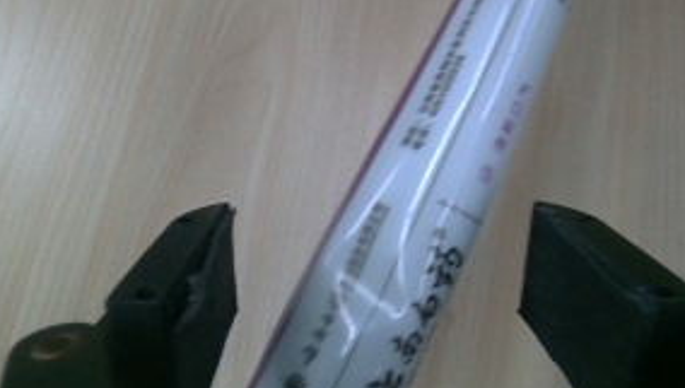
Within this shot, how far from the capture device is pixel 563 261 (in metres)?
0.089

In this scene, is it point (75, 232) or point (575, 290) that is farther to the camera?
point (75, 232)

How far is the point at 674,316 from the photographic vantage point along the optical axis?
0.069 metres

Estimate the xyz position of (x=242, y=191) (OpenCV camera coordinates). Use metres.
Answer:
(-0.039, -0.001, 0.201)

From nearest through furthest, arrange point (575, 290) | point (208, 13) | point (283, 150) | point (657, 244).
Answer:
point (575, 290)
point (657, 244)
point (283, 150)
point (208, 13)

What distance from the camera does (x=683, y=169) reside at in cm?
17.2

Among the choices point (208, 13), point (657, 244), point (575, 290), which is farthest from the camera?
point (208, 13)

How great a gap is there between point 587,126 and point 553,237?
0.106 meters

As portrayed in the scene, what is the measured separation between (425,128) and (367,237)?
0.022 m

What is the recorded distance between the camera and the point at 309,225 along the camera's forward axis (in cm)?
19.2

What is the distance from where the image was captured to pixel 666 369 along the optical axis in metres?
0.071

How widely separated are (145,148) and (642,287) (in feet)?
0.626

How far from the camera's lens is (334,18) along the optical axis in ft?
0.696

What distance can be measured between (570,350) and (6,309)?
0.215m

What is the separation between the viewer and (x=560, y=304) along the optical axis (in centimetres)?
9.0

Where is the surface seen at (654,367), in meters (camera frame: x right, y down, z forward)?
(0.042, 0.023, 0.070)

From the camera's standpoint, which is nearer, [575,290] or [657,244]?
[575,290]

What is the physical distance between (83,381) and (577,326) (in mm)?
73

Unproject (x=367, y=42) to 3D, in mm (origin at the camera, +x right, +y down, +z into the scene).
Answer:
(10, -59, 206)

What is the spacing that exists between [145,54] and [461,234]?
184 mm

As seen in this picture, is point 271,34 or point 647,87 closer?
point 647,87

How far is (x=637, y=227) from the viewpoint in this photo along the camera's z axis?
0.558ft

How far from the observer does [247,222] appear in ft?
0.648
